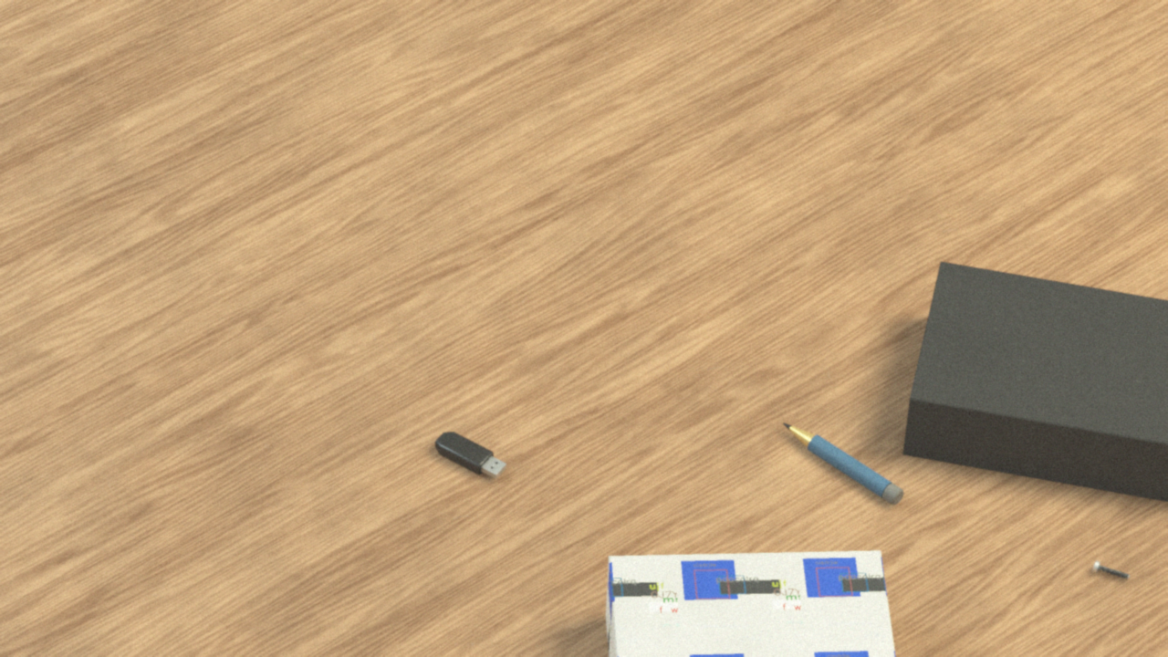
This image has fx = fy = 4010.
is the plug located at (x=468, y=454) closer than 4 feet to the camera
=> nope
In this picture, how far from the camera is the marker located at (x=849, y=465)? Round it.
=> 9 feet
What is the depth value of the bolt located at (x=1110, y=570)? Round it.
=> 8 feet
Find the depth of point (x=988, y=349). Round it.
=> 9 feet
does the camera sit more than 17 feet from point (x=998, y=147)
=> nope
